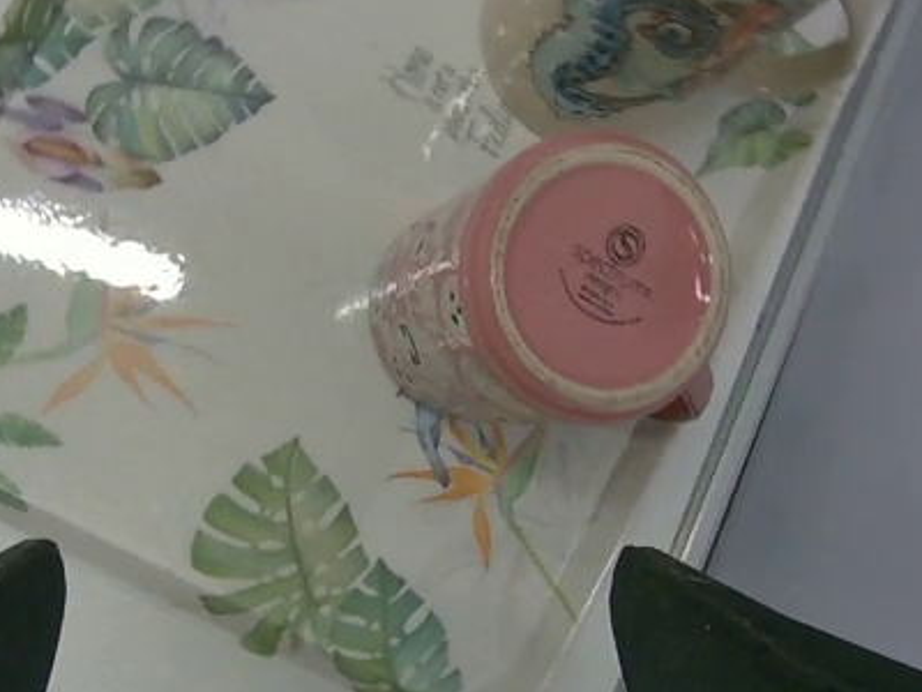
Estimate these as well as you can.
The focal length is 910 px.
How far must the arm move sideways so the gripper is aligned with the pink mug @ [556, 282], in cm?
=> 6.0 to the right
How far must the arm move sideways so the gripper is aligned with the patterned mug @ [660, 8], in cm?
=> 9.7 to the right
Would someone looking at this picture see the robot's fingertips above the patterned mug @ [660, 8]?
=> no
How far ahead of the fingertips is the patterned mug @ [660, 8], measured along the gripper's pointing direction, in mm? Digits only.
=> 201
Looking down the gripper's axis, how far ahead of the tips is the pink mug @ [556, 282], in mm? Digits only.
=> 121
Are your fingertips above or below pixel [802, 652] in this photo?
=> above
